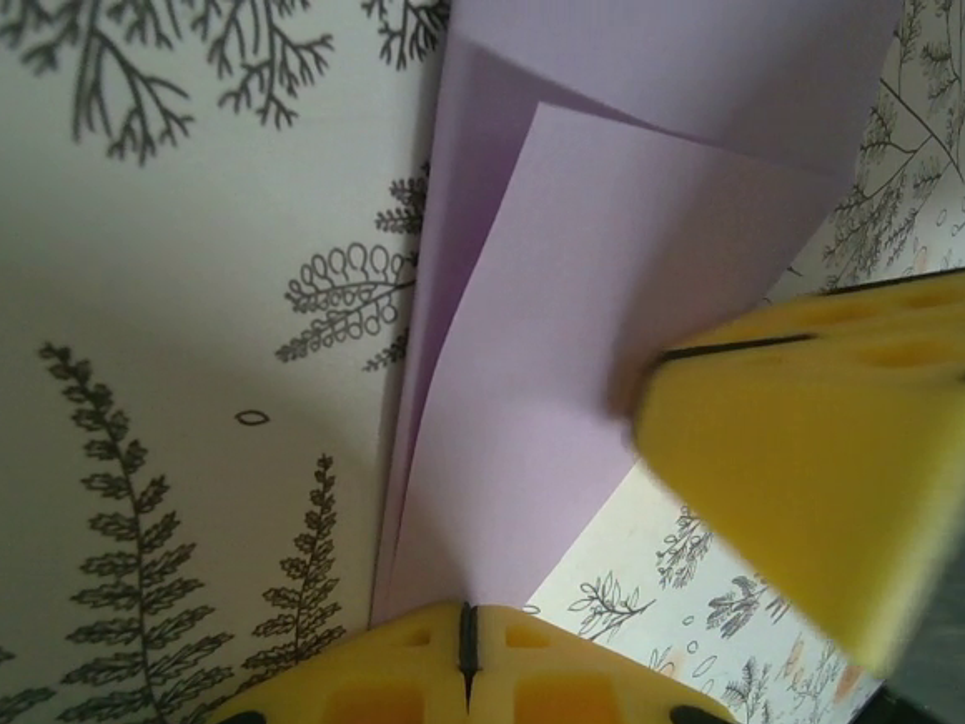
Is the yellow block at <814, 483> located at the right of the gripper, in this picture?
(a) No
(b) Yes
(b) Yes
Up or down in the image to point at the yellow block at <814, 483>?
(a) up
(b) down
(a) up
